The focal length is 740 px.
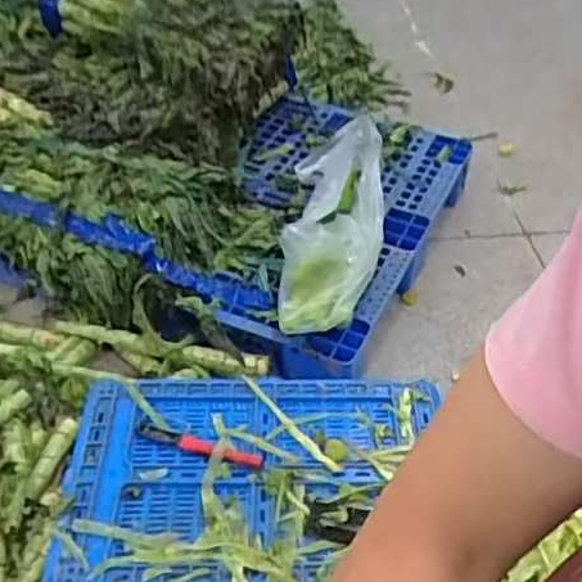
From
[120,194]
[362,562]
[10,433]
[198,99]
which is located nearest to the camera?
[362,562]

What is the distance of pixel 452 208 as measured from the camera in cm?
210.4

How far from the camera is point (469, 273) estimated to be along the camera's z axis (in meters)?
1.98

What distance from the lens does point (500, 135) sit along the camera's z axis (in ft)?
8.13

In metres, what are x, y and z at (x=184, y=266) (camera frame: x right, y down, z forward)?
(-0.247, -0.056, 1.732)

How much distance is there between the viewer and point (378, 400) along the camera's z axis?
121.5cm

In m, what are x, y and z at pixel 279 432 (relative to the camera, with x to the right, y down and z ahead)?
(-0.018, 0.225, 1.164)

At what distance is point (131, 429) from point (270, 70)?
49.69 inches

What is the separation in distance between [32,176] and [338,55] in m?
1.35

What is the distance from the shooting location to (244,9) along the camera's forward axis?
2128mm

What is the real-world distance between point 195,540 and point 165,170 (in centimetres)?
101.9

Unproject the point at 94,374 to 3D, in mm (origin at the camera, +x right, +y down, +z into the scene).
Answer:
(-428, 183, 1624)

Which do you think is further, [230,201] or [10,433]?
[230,201]

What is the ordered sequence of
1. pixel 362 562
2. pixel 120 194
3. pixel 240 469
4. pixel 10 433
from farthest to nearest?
pixel 120 194
pixel 10 433
pixel 240 469
pixel 362 562

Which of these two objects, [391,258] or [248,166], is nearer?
[391,258]

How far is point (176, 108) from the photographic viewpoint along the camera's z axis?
1.96m

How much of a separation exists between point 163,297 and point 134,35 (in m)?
0.92

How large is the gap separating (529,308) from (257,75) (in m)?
1.85

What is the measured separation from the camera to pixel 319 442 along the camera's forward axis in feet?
3.78

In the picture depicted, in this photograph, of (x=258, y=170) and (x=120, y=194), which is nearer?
(x=120, y=194)

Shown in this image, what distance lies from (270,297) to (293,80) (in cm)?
99.0

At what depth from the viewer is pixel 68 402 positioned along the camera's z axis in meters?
1.31

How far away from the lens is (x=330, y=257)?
5.253 ft
